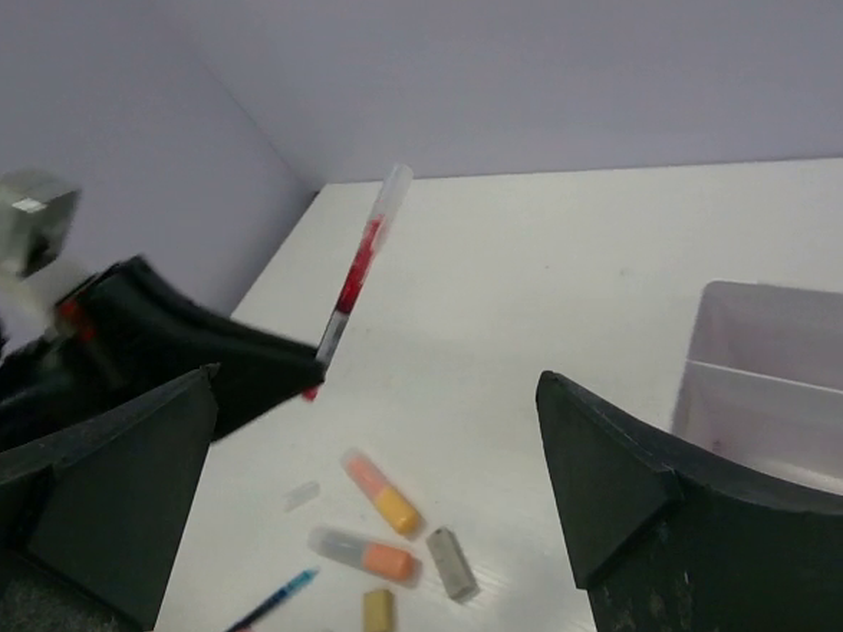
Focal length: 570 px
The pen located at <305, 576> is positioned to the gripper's left.
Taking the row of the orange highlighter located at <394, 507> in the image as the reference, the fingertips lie above it.
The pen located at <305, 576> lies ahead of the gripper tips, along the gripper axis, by 6.6 cm.
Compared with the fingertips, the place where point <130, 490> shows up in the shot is lower.
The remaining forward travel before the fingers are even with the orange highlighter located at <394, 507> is 10.8 cm.
